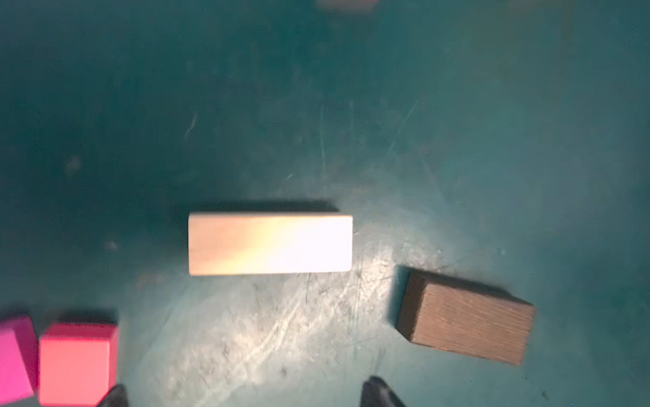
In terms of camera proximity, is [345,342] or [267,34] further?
[345,342]

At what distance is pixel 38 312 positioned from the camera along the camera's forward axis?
147 millimetres

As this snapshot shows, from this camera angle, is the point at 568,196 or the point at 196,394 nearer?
the point at 196,394

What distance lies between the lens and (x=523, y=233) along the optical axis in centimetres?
21.5

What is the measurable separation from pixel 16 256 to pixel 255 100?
13.1cm

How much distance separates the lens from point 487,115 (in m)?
0.202

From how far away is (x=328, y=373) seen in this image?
193 mm

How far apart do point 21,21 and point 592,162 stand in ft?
0.941

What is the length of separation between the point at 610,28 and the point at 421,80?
0.333ft

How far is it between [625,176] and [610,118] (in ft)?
0.098

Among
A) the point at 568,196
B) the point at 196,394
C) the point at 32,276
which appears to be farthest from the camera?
the point at 568,196

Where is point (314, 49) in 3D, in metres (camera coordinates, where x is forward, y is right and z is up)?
(0.172, -0.006, 0.069)

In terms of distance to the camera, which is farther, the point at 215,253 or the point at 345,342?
the point at 345,342

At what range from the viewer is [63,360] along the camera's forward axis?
0.457ft

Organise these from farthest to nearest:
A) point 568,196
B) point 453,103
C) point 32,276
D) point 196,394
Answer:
point 568,196
point 453,103
point 196,394
point 32,276

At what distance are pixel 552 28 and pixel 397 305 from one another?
5.94 inches

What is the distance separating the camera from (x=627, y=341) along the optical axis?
0.791 feet

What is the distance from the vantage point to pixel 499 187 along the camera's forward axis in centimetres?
20.9

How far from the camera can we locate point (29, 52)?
0.133 meters

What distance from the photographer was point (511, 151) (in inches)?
8.19

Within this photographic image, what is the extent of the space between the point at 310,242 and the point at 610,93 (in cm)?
17.4

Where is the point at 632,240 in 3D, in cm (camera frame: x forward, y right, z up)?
(23.4, 15.7, -1.7)

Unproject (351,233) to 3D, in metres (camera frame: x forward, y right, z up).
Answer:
(0.172, 0.010, -0.013)
